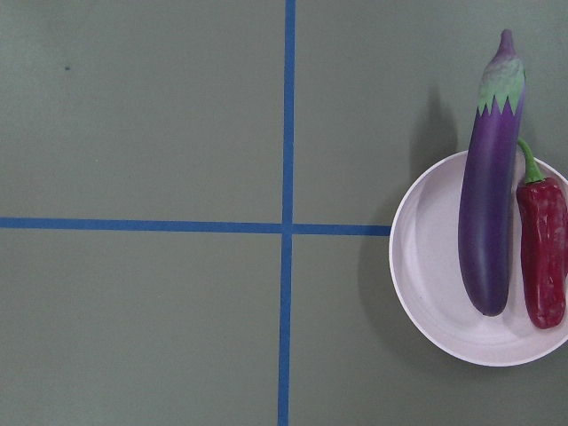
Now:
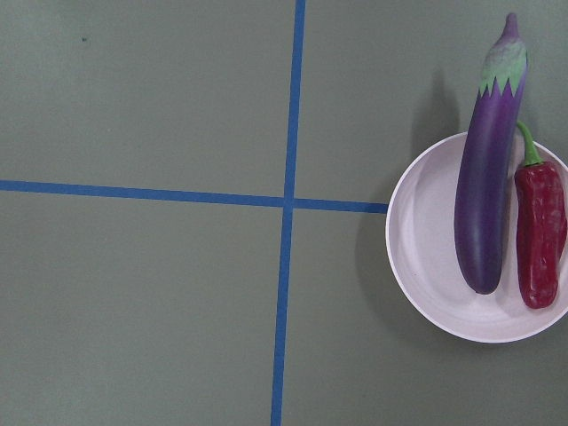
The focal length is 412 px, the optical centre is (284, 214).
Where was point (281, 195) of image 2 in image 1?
[280, 221]
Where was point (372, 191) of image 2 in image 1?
[372, 213]
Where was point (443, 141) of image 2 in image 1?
[443, 161]
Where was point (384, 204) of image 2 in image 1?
[386, 226]
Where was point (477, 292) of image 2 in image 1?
[484, 314]
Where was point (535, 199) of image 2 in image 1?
[539, 217]
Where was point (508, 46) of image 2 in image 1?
[505, 64]
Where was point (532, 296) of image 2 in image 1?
[539, 316]
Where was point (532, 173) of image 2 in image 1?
[534, 191]
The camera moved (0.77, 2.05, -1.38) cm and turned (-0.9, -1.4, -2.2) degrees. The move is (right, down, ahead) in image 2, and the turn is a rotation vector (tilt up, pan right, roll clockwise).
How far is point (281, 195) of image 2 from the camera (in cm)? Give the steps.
Match in image 1: (280, 221)
Lens distortion: small
Corrected for the turn = (280, 221) rotated by (0.9, 1.4, 2.2) degrees = (290, 215)
Parallax in y = 215 - 195 = 20 px
Pixels from centre = 215 - 214 = 1 px
Depth = (focal length * move down - pixels from centre * move ahead) / parallax = (412 * 2.05 - 1 * (-1.38)) / 20 = (844.6 - (-1.38)) / 20 = 845.98 / 20 = 42.3 cm
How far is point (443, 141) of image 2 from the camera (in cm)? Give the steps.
Match in image 1: (443, 161)
Lens distortion: small
Corrected for the turn = (443, 161) rotated by (0.9, 1.4, 2.2) degrees = (457, 160)
Parallax in y = 160 - 141 = 19 px
Pixels from centre = 160 - 214 = -54 px
Depth = (focal length * move down - pixels from centre * move ahead) / parallax = (412 * 2.05 - (-54) * (-1.38)) / 19 = (844.6 - 74.52) / 19 = 770.08 / 19 = 40.5 cm
